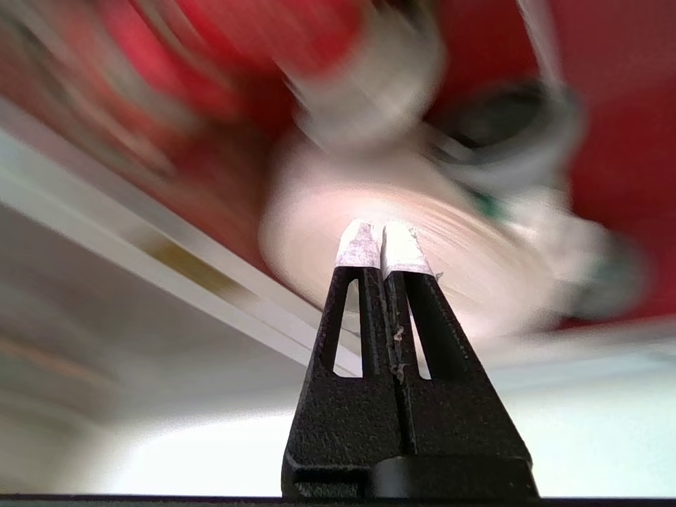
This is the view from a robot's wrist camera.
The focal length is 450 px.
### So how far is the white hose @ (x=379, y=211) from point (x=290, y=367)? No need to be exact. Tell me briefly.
Roughly 269 mm in a straight line.

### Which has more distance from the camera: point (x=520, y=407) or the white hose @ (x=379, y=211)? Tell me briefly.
Looks like point (x=520, y=407).

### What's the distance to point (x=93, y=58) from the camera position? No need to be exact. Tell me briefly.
Around 262 mm.

